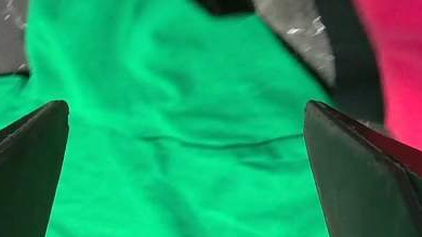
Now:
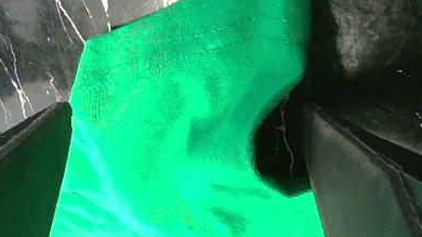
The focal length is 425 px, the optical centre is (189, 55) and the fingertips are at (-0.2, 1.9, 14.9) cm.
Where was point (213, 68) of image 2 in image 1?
out of view
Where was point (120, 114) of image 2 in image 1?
[74, 6]
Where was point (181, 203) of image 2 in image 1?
[136, 80]
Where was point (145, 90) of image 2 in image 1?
out of view
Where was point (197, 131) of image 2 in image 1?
[140, 3]
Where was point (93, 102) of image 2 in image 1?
[50, 1]
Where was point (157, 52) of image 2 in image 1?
out of view
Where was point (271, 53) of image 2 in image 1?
out of view
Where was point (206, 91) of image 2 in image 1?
out of view
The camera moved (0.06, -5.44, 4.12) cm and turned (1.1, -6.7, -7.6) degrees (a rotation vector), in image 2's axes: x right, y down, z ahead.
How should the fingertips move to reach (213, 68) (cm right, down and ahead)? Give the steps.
In image 1: out of view, so can't triangulate
Depth ≈ 15.5 cm
Right of the camera = (x − centre x) × depth / focal length = (213 − 189) × 15.5 / 425 = 0.9 cm
Down from the camera = (y − centre y) × depth / focal length = (68 − 55) × 15.5 / 425 = 0.5 cm
Offset = (right, down, depth) − fingertips = (0.9, 0.5, 15.5) − (-0.2, 1.9, 14.9) = (1.1, -1.4, 0.6) cm
Between the fingers? maybe
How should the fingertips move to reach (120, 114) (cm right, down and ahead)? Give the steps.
In image 1: (74, 6)
Lens distortion: small
Corrected for the turn = (74, 6) rotated by (-1.1, 6.7, 7.6) degrees = (133, 4)
Disparity in y = 4 − 114 = -110 px
Pixels from centre = 4 − 55 = -51 px
Depth = (focal length × move down − pixels from centre × move ahead) / disparity = (425 × (-5.44) − (-51) × 4.12) / (-110) = (-2312 − (-210.12)) / (-110) = -2101.88 / (-110) = 19.1 cm
Right of the camera = (x − centre x) × depth / focal length = (120 − 189) × 19.1 / 425 = -3.1 cm
Down from the camera = (y − centre y) × depth / focal length = (114 − 55) × 19.1 / 425 = 2.7 cm
Offset = (right, down, depth) − fingertips = (-3.1, 2.7, 19.1) − (-0.2, 1.9, 14.9) = (-2.9, 0.8, 4.2) cm
Between the fingers? no
